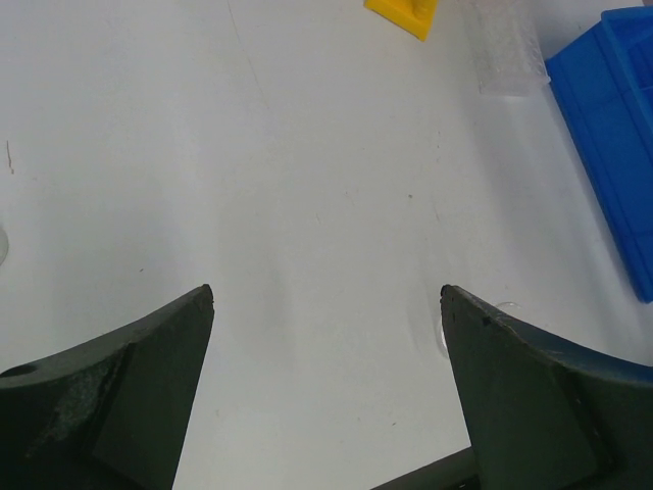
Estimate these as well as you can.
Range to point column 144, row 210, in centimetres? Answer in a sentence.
From the lens, point column 144, row 210 is about 31.0 cm away.
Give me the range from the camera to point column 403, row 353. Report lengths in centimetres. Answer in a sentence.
Point column 403, row 353 lies at roughly 36.6 cm from the camera.
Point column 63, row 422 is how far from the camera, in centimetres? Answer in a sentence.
The distance between the lens and point column 63, row 422 is 6.8 cm.
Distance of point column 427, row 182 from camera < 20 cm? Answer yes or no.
No.
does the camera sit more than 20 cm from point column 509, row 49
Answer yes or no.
Yes.
